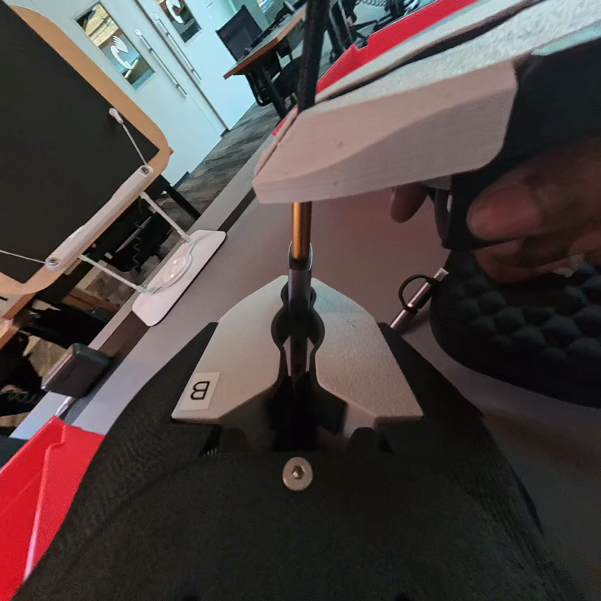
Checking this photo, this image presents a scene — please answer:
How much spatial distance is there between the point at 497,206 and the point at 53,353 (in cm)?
389.5

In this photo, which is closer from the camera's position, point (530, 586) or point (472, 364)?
point (530, 586)

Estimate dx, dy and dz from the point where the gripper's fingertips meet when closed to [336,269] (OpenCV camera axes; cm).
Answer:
(4.2, -2.6, 15.0)

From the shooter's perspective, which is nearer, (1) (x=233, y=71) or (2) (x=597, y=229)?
(2) (x=597, y=229)

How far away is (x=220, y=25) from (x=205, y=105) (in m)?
1.25

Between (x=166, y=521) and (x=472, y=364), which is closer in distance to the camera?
(x=166, y=521)

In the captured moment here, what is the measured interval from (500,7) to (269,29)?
9.950 feet

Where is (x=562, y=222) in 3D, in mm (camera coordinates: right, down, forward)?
(66, -20, 63)

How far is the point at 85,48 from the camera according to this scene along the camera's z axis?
3.17 metres

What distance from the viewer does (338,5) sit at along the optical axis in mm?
2361

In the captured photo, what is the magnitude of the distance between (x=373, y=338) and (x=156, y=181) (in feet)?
6.04

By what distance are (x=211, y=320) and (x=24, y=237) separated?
0.918 feet

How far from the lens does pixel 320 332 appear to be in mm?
93

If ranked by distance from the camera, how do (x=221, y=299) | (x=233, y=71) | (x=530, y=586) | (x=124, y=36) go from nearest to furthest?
1. (x=530, y=586)
2. (x=221, y=299)
3. (x=233, y=71)
4. (x=124, y=36)

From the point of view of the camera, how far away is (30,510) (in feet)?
0.79

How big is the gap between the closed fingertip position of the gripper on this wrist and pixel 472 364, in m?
0.13

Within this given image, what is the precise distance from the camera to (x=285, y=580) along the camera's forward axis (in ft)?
0.12

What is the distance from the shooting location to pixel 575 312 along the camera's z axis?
14.7 cm

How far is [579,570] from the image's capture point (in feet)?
0.37

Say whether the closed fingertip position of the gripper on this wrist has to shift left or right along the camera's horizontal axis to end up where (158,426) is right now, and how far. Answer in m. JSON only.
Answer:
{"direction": "left", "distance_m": 0.034}

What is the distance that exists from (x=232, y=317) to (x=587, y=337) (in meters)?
0.19

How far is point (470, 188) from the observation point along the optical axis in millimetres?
62

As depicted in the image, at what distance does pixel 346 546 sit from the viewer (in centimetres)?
4.1

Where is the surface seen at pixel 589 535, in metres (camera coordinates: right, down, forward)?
(0.133, 0.108, 0.116)

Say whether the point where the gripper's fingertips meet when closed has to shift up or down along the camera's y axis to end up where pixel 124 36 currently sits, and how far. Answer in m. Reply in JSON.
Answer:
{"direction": "up", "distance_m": 3.523}

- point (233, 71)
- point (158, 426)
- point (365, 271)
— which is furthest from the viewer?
point (233, 71)

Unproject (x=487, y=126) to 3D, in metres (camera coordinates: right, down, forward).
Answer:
(0.034, -0.031, 0.045)
